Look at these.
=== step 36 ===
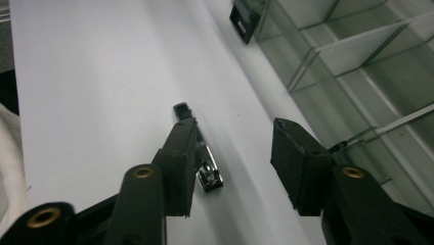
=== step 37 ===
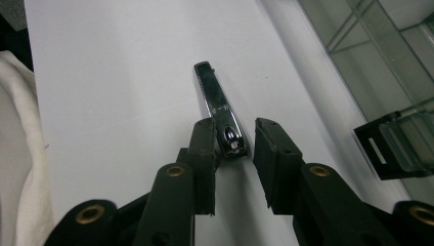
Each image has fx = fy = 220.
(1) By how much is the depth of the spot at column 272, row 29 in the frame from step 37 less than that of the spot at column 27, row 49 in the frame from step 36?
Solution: 0.020 m
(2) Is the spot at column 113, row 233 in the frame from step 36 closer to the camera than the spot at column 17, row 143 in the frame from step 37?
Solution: yes
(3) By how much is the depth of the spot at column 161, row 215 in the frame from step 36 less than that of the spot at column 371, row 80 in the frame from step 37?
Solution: 0.050 m
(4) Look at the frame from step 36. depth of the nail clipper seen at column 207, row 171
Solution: 0.116 m
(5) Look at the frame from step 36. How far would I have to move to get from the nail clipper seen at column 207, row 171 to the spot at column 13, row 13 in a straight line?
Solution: 0.190 m
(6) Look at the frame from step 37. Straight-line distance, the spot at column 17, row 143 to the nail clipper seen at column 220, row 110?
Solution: 0.153 m
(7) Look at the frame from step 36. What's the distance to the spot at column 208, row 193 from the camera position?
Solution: 0.122 m
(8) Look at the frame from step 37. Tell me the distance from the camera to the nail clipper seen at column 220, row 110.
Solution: 0.099 m
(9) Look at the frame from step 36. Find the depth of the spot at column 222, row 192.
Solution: 0.123 m
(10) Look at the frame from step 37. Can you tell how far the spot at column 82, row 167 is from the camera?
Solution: 0.113 m
